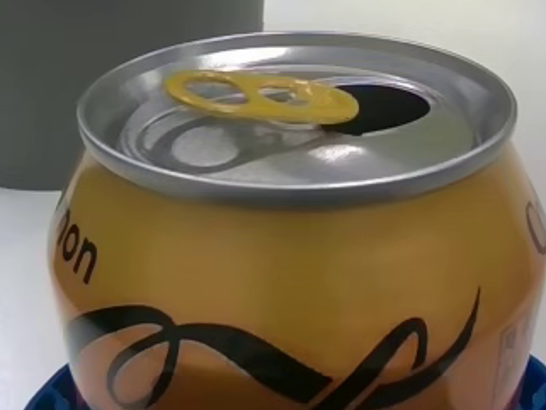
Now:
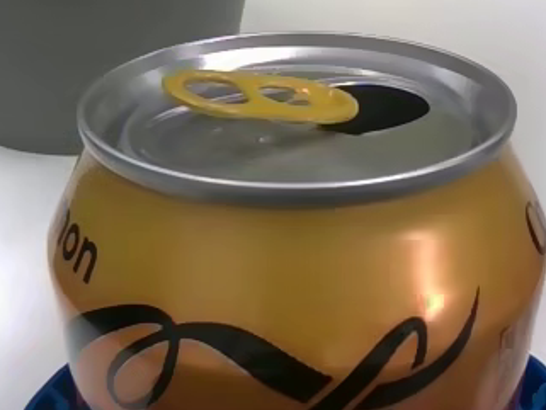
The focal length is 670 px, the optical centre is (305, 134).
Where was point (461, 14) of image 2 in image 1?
[540, 64]
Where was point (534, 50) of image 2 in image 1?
out of view
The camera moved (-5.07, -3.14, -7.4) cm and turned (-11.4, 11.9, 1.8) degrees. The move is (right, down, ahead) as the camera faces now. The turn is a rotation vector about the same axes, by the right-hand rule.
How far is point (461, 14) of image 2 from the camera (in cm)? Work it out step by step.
In image 1: (540, 64)
Lens distortion: small
With the camera's turn undone = (540, 64) rotated by (11.4, -11.9, -1.8) degrees = (394, -74)
Shift in y = -74 − 14 = -88 px
Pixels from centre = -74 − 134 = -208 px
Depth = (focal length × move down − pixels from centre × move ahead) ÷ shift = (670 × (-3.14) − (-208) × (-7.4)) ÷ (-88) = (-2103.8 − 1539.2) ÷ (-88) = -3643 ÷ (-88) = 41.4 cm
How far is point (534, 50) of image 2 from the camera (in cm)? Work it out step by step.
In image 1: out of view, so can't triangulate
Depth by eye ≈ 39.9 cm
